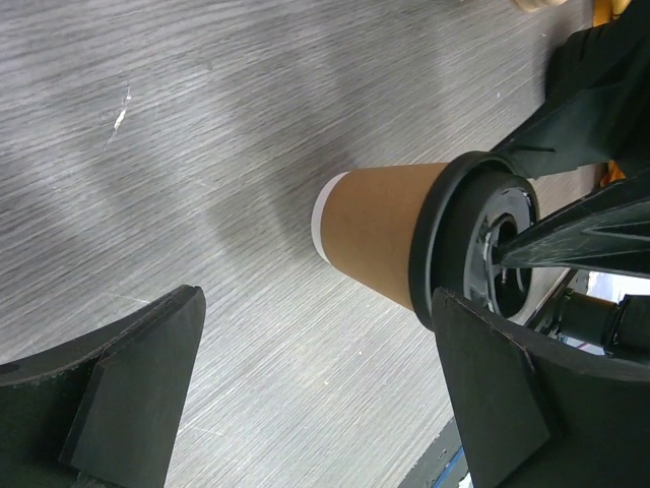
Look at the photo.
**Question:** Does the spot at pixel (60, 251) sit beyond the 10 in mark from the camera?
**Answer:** no

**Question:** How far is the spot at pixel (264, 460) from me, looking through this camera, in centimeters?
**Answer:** 25.1

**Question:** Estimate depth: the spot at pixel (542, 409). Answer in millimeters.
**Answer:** 75

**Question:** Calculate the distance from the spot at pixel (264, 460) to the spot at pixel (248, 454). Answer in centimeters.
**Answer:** 1.5

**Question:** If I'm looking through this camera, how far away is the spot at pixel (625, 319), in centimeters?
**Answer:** 48.2

